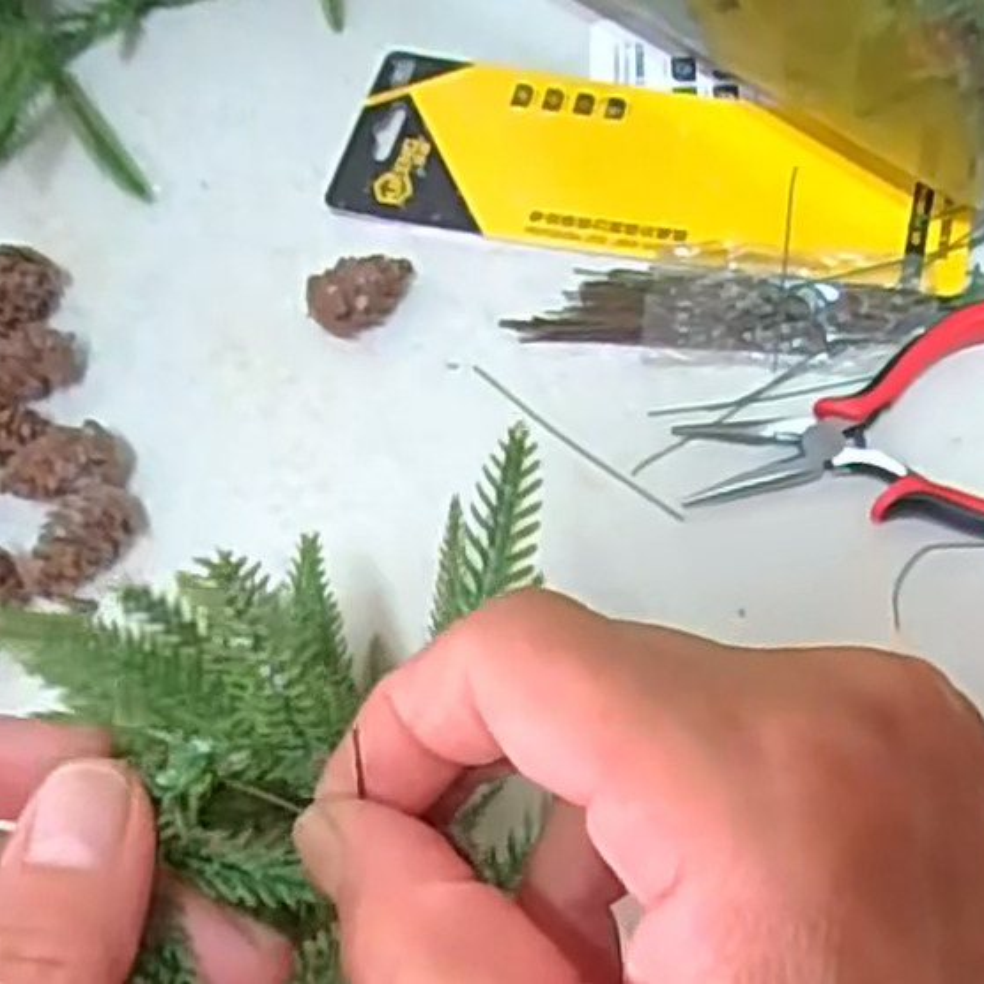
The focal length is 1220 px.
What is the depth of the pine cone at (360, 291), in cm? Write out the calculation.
Edges: (308, 315), (413, 265)
True size: about 3.8 cm
Size in the image = sqrt((413 - 308)^2 + (315 - 265)^2) = 116 px
Distance = focal length * true size / size in the image = 1220 * 3.8 / 116 = 40.0 cm
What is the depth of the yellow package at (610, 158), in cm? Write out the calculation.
Edges: (352, 129), (971, 221)
True size: about 22.1 cm
Size in the image = sqrt((971 - 352)^2 + (221 - 129)^2) = 626 px
Distance = focal length * true size / size in the image = 1220 * 22.1 / 626 = 43.1 cm
